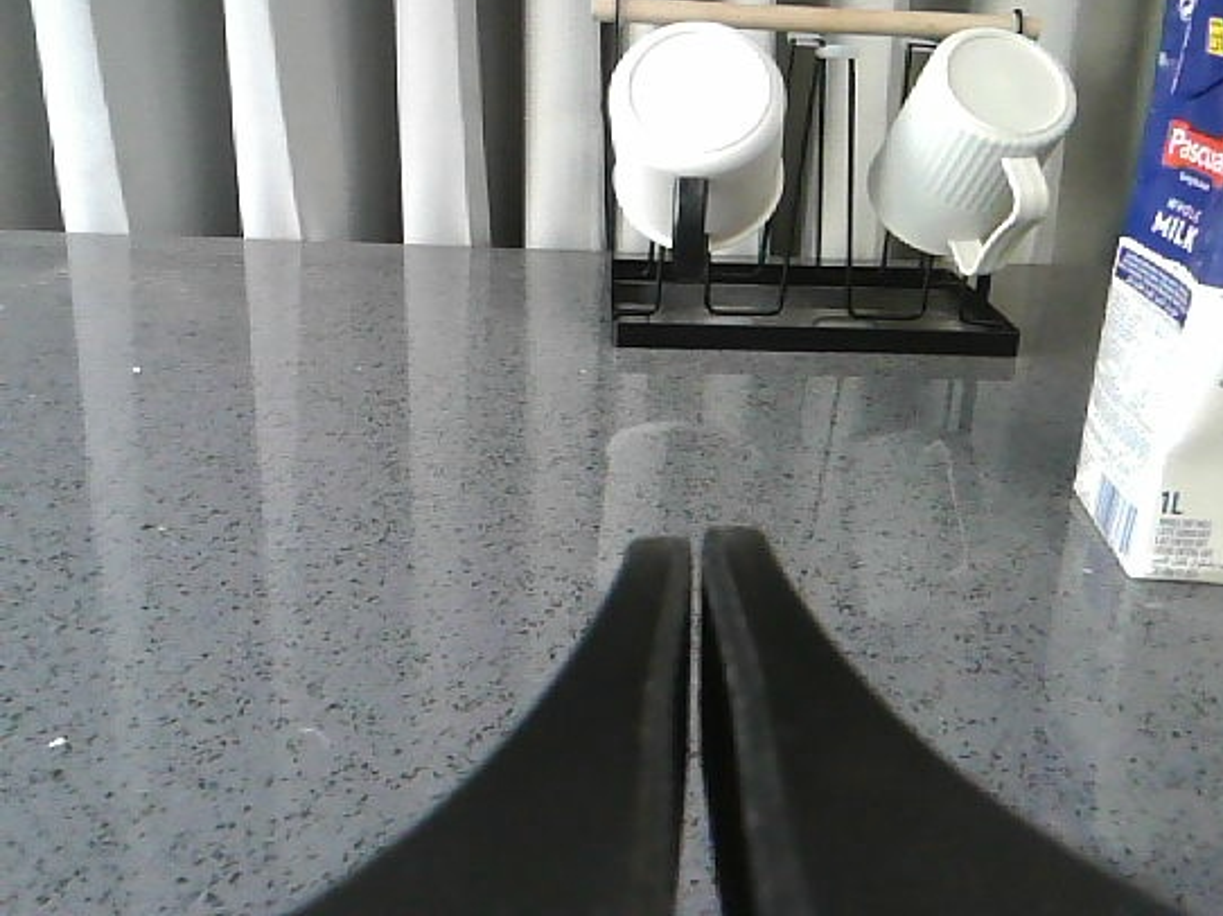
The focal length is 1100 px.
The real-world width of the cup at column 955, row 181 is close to 84 mm.
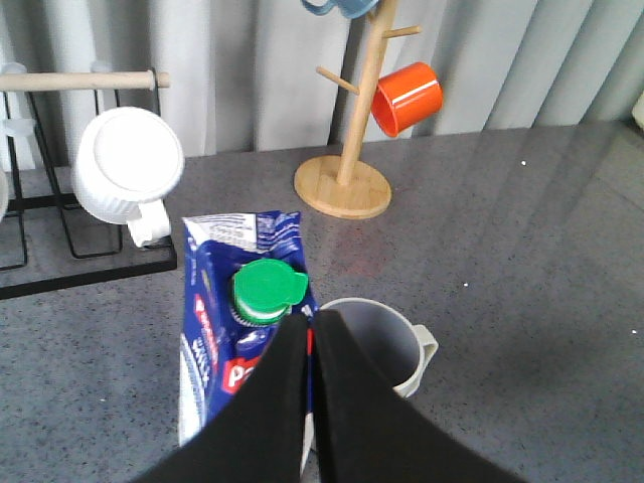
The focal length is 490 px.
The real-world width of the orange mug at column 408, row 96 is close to 86 mm.
